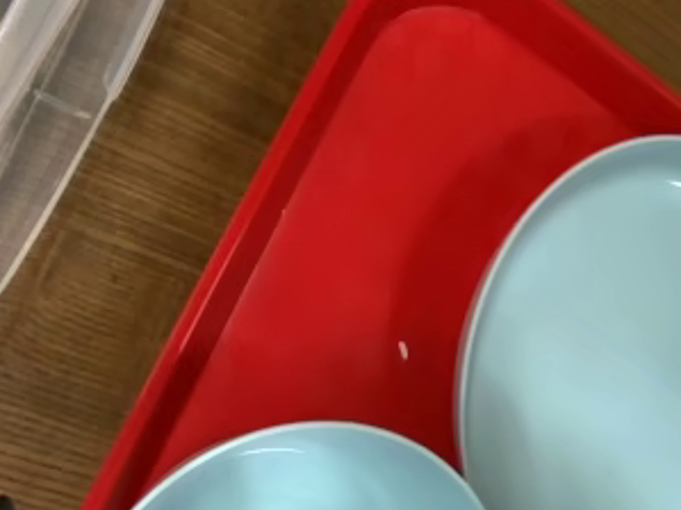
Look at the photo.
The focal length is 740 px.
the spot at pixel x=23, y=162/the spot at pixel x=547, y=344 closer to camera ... the spot at pixel x=23, y=162
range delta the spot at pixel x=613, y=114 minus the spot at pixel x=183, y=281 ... 52 mm
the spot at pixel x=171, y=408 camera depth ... 218 mm
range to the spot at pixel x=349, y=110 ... 242 mm
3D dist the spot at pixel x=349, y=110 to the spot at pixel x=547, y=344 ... 110 mm
